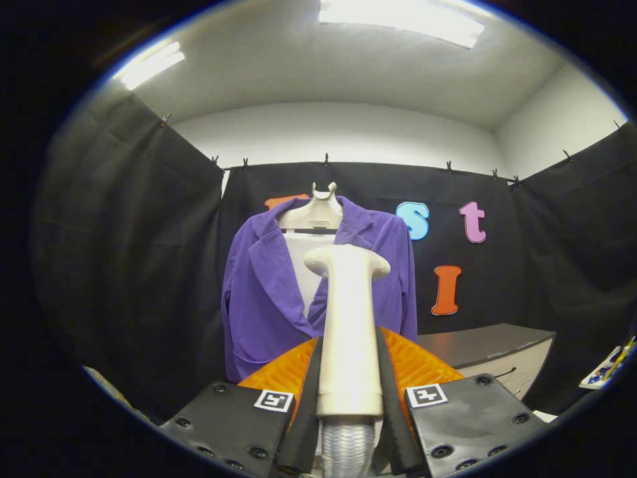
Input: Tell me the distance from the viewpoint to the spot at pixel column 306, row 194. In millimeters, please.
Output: 1311 millimeters
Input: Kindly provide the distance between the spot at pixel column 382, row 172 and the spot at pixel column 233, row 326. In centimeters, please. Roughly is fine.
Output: 128 centimeters
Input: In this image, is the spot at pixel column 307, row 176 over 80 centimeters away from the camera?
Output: yes
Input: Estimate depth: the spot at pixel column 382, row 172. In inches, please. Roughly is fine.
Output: 51 inches
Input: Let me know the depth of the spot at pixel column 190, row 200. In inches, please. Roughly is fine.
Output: 41 inches
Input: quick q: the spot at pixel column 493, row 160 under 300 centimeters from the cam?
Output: yes
